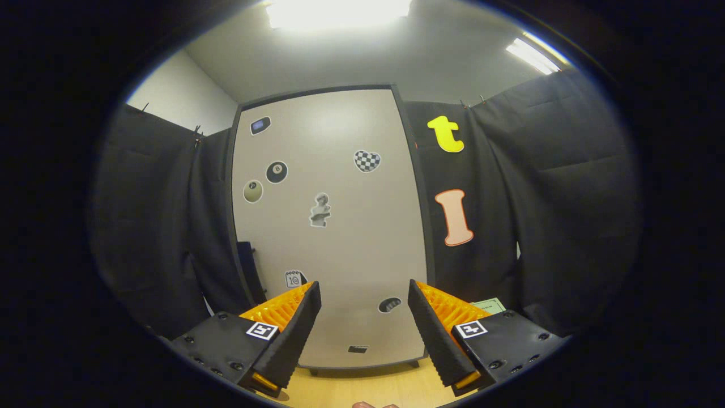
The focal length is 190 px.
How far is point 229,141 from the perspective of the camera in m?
0.30

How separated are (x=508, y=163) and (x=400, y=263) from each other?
840 mm

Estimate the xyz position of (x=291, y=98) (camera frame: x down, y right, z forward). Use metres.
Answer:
(-0.286, -0.165, 0.321)

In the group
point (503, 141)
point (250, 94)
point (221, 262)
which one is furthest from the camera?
point (250, 94)

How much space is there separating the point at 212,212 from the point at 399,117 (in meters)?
1.23

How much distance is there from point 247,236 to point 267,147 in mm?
205

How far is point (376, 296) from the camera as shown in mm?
304

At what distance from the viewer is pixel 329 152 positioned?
316 mm

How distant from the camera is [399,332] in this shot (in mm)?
300

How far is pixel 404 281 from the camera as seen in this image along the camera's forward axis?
0.30 m

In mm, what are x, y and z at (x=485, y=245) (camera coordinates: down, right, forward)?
(240, 695, 843)

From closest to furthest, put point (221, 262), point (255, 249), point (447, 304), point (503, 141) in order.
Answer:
point (447, 304)
point (255, 249)
point (503, 141)
point (221, 262)

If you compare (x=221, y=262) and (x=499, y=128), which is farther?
(x=221, y=262)

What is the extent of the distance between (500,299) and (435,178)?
0.94 m

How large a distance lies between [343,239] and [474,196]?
37.39 inches

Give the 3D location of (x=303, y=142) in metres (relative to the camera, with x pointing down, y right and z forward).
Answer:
(-0.145, -0.116, 0.316)

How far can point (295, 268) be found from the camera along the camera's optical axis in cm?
30.1

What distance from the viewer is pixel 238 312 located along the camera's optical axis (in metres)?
0.87

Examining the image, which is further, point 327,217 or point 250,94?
point 250,94

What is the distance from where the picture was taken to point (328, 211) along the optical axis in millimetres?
310

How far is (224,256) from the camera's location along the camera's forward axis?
0.88m

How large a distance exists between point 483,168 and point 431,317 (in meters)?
1.06

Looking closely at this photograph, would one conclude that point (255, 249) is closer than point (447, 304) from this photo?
No
